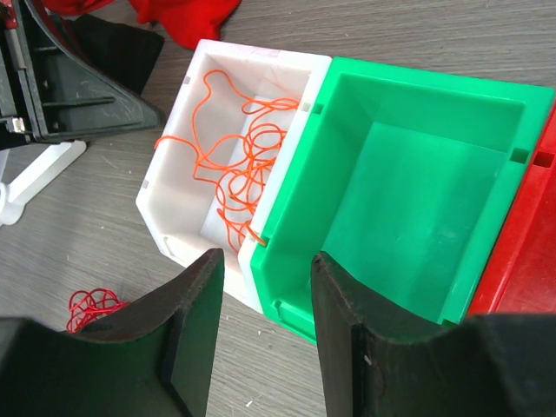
estimated depth of pixel <172, 208>: 313 mm
sensor-to-pixel <342, 180> distance: 284 mm
depth difference (pixel <76, 144> farther than pixel <490, 51>): 194 mm
d(pixel <172, 208>, pixel <76, 144>): 234 mm
viewer distance to pixel <301, 385>: 288 mm
